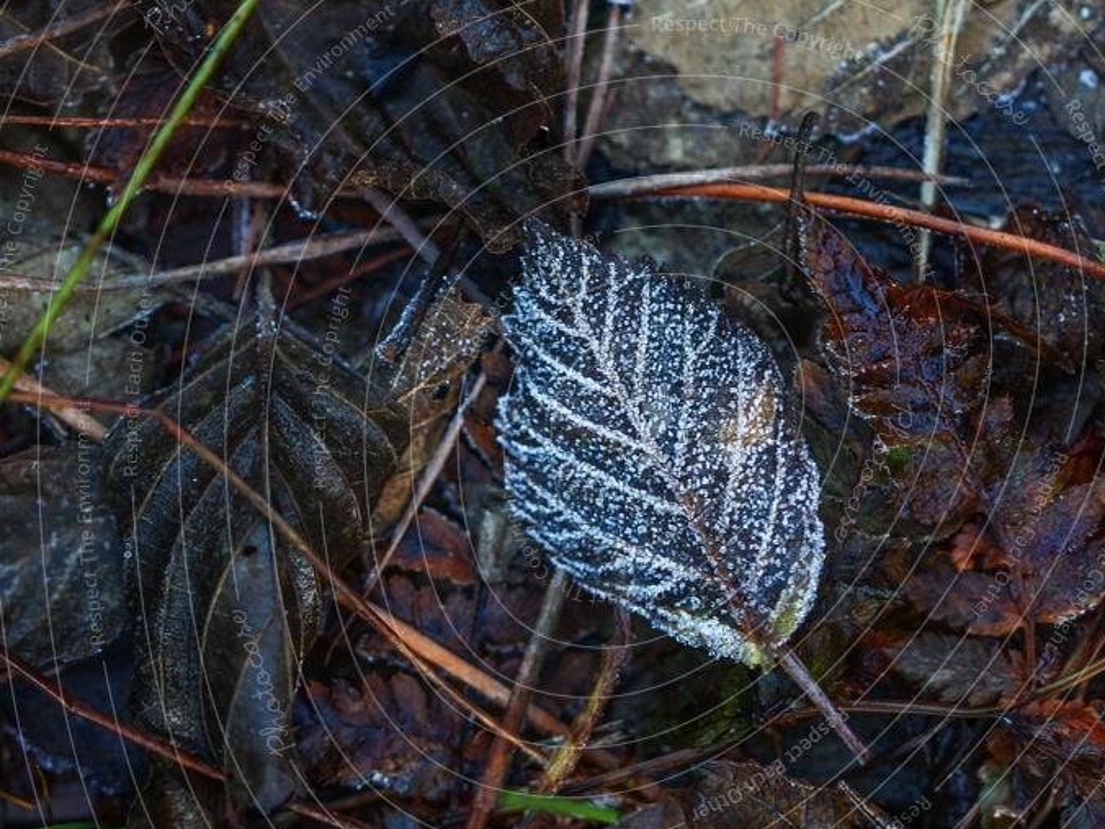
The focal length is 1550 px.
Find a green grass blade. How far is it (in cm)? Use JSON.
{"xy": [558, 806], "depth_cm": 20.0}
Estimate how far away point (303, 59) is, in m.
0.197
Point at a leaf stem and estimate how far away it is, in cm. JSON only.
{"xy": [823, 703], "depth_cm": 19.9}
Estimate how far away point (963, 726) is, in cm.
20.1
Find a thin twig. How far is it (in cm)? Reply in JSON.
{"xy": [906, 219], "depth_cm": 20.5}
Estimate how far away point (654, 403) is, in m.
0.195
